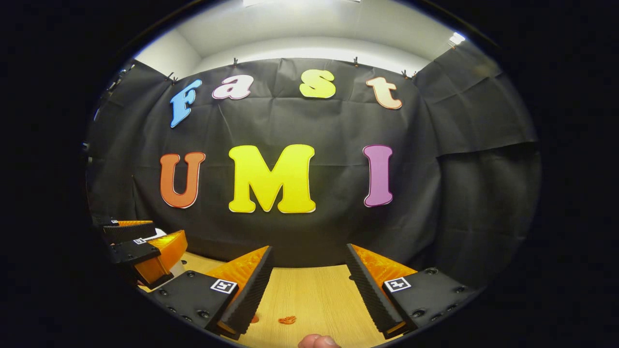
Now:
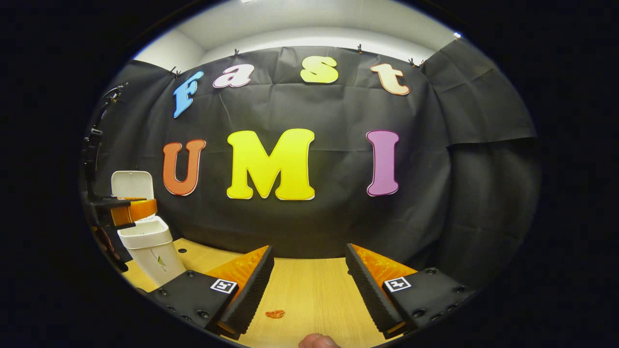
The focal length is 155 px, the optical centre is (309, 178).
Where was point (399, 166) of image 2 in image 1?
[393, 177]
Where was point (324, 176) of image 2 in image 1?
[324, 190]
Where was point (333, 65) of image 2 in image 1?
[331, 80]
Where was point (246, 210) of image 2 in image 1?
[248, 223]
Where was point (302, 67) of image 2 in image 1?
[302, 81]
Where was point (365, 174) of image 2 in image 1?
[362, 186]
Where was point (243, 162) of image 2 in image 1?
[246, 176]
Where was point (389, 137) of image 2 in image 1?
[383, 151]
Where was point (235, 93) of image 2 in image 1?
[235, 105]
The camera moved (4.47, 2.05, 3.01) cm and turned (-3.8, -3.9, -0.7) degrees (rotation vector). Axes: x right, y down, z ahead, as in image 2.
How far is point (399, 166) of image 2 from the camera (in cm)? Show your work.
Same point in image 1: (393, 177)
Lens distortion: too large to triangulate
Depth ≈ 58.6 cm
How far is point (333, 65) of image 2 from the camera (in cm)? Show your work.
Same point in image 1: (331, 80)
Lens distortion: too large to triangulate
Depth ≈ 64.3 cm
